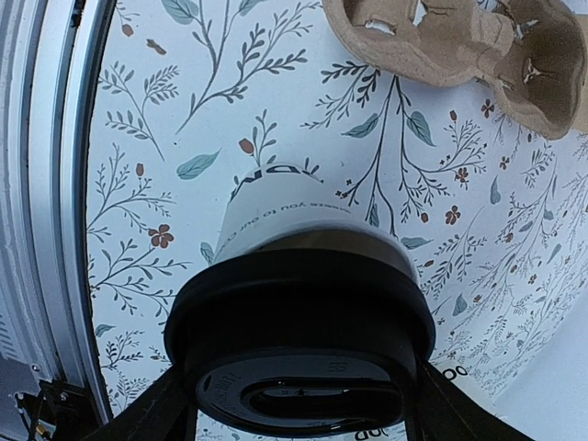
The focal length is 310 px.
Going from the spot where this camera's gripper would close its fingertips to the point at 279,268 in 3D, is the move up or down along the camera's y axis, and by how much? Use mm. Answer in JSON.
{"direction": "up", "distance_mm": 41}

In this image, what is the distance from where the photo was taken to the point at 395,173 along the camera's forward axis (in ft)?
0.700

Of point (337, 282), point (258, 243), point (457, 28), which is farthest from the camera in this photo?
point (457, 28)

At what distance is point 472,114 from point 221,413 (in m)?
0.242

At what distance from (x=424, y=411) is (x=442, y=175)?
0.613ft

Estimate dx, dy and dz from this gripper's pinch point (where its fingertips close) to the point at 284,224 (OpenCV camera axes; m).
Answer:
(-0.005, -0.050, 0.007)

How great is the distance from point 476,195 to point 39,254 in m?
0.361

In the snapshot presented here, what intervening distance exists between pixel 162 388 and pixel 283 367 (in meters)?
0.036

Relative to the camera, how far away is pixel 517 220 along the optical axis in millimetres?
261

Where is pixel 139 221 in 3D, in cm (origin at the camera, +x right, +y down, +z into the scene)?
(-10.6, 0.2, 19.5)

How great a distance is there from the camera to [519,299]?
32.5cm

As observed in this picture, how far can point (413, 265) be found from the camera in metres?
0.255

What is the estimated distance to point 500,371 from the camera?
42.0 centimetres

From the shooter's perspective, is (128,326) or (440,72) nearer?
(440,72)

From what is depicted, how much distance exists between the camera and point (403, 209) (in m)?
0.228

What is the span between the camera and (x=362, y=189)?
0.215m

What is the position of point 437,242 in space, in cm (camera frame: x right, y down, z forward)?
(12.2, 2.0, 25.0)

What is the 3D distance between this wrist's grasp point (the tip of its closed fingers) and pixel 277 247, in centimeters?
4.4

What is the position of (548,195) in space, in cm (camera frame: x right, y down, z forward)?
(26.8, -2.5, 25.6)

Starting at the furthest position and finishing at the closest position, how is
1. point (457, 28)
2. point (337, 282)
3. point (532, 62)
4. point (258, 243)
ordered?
point (532, 62), point (457, 28), point (258, 243), point (337, 282)

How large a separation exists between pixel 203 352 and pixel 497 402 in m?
0.742

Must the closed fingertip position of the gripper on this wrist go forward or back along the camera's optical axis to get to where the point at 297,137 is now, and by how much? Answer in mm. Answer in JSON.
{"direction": "forward", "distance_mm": 97}

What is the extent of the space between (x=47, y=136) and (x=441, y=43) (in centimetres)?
25.7

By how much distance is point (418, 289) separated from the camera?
0.081 metres

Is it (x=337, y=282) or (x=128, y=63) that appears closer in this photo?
(x=337, y=282)

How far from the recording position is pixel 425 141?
8.12 inches

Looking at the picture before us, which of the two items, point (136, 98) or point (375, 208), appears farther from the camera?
point (375, 208)
